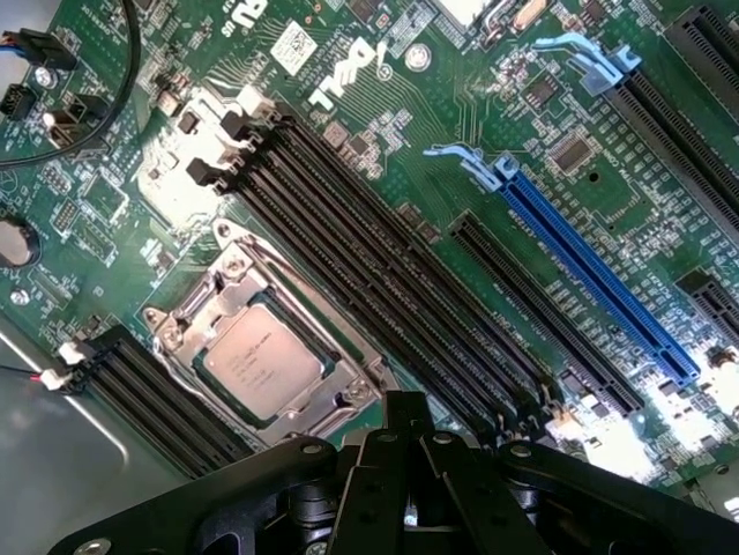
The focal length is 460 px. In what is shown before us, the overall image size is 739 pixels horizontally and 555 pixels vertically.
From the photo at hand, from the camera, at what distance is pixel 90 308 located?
20.7 centimetres

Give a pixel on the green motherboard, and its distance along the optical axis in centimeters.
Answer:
(462, 138), 14.9 centimeters

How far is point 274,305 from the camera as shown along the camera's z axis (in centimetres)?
17.9

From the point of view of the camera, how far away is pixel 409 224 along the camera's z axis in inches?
6.37

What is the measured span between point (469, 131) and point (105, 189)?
0.146 meters

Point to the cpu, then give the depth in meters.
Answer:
[265, 364], 0.186 meters

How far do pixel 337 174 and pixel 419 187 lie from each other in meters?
0.029

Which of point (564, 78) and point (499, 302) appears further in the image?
point (499, 302)

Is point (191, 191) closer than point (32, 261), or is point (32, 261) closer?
point (191, 191)

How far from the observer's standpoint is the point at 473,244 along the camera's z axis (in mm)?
150

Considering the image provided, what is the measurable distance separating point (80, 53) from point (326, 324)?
138 millimetres

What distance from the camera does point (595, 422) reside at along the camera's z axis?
0.561 feet

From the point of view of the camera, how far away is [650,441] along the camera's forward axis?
169 millimetres

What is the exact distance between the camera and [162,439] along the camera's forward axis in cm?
21.7

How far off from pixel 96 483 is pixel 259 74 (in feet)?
0.620

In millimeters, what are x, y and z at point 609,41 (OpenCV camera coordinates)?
(71, -71, 132)

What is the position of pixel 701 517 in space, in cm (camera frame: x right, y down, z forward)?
(5.8, 4.1, 7.9)

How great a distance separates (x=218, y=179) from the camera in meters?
0.155

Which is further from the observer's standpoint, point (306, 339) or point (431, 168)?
point (306, 339)
